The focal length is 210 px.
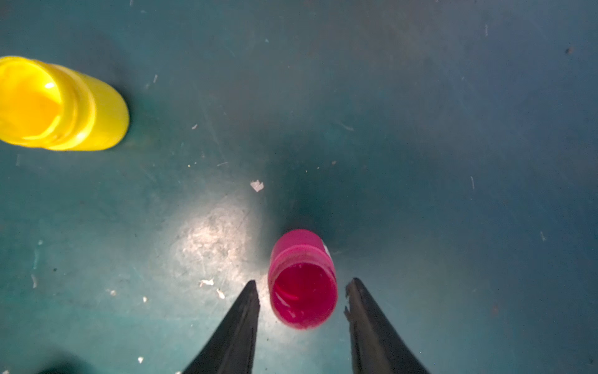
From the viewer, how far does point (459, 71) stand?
0.396ft

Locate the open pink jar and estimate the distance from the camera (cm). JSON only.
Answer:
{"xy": [301, 255], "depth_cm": 9.1}

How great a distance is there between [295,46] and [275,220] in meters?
0.089

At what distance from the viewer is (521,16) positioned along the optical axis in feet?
0.397

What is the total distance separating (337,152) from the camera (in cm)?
11.9

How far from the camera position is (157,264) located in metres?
0.117

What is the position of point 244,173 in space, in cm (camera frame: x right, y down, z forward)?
(-3.1, -0.1, 11.6)

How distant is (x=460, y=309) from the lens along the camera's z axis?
13.4 cm

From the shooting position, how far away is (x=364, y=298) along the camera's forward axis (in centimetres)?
8.1

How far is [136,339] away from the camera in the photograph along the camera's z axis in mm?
119

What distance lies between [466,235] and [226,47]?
0.172m

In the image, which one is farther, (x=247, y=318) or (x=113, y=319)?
(x=113, y=319)

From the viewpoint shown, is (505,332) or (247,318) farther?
(505,332)

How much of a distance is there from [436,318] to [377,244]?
0.202 ft

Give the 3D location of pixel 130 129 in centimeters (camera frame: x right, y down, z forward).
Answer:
(-8.9, -2.2, 11.0)

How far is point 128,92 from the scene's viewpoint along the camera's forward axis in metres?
0.108

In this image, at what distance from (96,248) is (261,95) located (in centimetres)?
11.8
